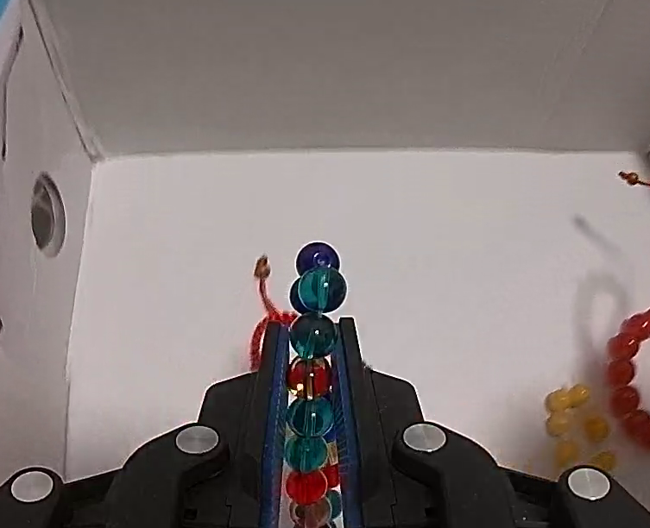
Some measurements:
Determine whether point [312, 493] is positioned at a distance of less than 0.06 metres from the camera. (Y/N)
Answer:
N
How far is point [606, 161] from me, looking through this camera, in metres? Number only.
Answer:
0.282
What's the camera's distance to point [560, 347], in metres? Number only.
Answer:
0.227
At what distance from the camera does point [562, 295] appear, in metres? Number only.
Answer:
0.239
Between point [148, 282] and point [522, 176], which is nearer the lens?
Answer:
point [148, 282]
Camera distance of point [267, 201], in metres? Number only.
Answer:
0.247
